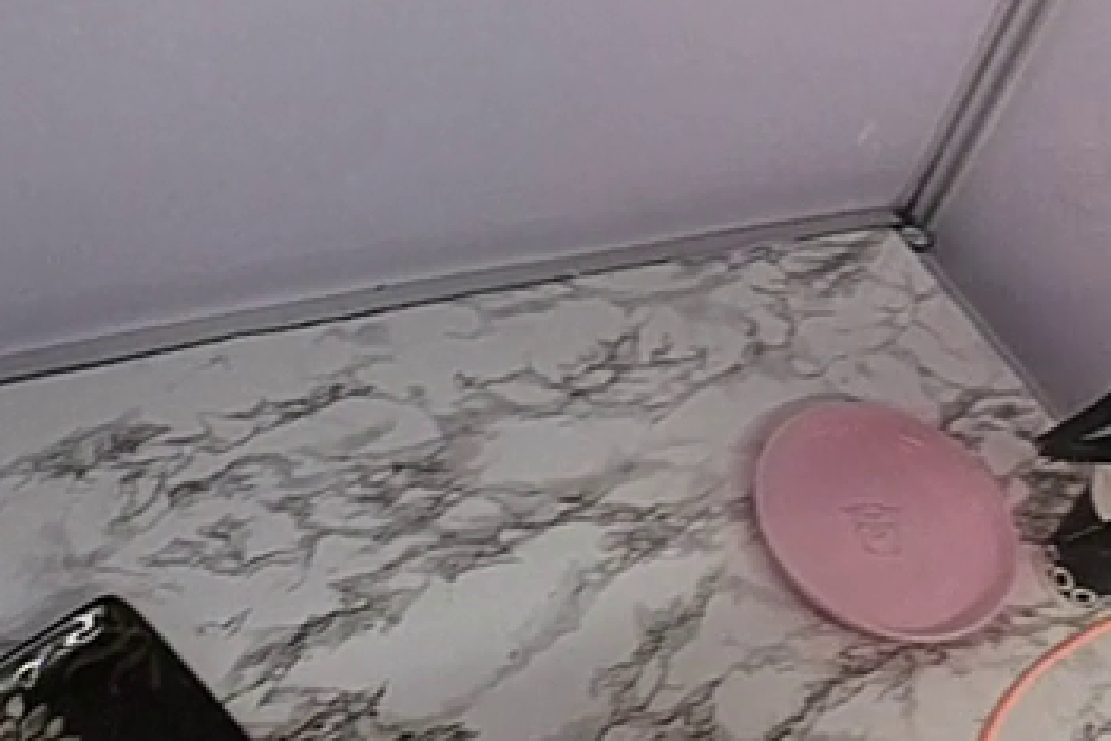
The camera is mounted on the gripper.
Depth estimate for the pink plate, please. 74.3 cm
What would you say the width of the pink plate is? 20.1 cm
